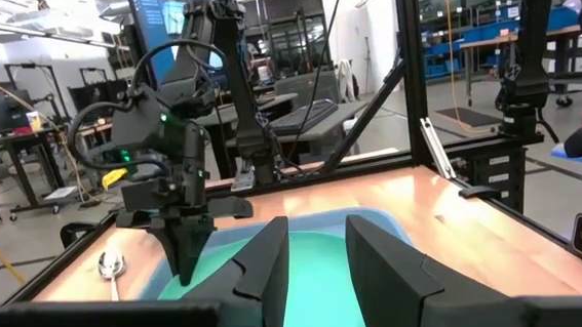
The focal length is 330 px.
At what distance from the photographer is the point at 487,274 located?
37.4 centimetres

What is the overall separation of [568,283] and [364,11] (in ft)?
17.960

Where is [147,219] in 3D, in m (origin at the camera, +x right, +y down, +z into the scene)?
(-0.193, 0.076, 0.439)

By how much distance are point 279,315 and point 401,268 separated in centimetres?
3.2

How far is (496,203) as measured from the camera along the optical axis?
1.733 ft

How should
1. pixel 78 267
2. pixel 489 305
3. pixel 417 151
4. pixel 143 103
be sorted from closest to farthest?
1. pixel 489 305
2. pixel 143 103
3. pixel 78 267
4. pixel 417 151

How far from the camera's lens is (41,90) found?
4538 millimetres

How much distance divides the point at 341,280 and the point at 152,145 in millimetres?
276

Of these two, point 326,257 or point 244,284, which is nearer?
point 244,284

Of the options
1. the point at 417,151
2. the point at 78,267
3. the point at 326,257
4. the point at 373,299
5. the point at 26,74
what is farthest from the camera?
the point at 26,74

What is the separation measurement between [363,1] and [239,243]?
211.45 inches

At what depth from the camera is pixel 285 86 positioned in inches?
94.12

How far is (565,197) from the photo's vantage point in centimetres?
209.4

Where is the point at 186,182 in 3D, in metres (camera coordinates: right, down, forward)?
(-0.130, 0.024, 0.410)

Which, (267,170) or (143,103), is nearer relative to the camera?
(143,103)

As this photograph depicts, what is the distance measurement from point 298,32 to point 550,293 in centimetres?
504.2

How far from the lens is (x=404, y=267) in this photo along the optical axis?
7.0cm

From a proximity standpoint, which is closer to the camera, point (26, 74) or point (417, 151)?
point (417, 151)

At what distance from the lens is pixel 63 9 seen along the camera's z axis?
4835mm

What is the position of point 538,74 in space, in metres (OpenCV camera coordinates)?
(0.511, -0.184, 0.696)

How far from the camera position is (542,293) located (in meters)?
0.333

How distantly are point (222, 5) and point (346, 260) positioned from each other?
46.8 cm

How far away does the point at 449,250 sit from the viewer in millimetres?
430
